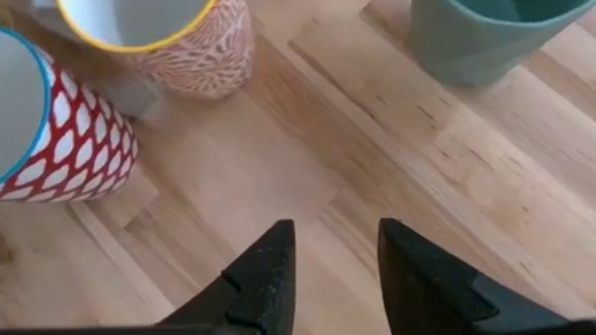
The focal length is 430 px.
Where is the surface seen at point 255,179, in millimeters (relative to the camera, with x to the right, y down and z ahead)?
(-28, 8, 287)

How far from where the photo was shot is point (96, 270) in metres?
0.29

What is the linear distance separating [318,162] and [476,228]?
0.10 metres

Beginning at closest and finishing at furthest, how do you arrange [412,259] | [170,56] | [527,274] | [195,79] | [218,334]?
1. [218,334]
2. [412,259]
3. [170,56]
4. [195,79]
5. [527,274]

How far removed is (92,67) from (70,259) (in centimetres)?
13.8

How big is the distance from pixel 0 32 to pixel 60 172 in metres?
0.07

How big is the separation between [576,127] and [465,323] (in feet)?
0.84

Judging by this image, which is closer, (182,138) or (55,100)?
(55,100)

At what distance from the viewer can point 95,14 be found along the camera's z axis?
0.727ft

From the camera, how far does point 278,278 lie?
0.243ft

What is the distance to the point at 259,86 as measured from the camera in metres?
0.30

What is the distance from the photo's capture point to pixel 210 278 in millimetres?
280

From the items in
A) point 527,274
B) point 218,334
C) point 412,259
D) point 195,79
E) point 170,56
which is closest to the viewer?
point 218,334

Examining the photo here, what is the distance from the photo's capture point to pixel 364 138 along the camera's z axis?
0.926ft

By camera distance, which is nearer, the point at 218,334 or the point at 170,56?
the point at 218,334

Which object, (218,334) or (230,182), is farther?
(230,182)

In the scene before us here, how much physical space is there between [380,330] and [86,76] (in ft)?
0.88

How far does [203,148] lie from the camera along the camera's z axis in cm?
29.6

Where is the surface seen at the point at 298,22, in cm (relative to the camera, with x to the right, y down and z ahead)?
(0.1, -10.1, 30.2)

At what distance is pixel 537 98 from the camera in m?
0.27

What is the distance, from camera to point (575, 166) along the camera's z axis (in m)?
0.26

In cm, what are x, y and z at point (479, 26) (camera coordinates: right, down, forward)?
(7.9, -6.2, 18.9)
